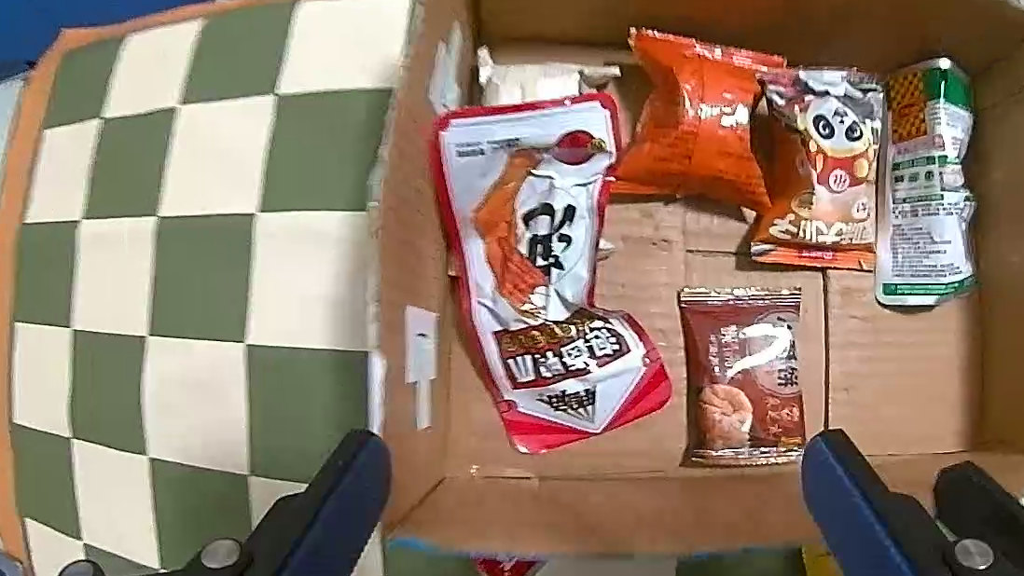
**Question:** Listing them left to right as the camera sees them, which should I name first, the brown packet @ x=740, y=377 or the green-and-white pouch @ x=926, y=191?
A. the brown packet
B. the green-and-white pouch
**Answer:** A

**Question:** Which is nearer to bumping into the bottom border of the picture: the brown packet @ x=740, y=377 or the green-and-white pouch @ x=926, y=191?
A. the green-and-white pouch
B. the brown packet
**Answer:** B

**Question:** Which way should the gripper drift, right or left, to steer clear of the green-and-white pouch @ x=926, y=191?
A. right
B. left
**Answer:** B

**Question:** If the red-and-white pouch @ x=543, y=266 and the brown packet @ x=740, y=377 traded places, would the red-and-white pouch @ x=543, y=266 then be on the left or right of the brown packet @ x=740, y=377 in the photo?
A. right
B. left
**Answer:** A

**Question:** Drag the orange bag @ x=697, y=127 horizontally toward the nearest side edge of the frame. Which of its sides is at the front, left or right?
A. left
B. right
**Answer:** B

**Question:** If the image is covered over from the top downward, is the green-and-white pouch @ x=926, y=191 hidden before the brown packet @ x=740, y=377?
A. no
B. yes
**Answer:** B

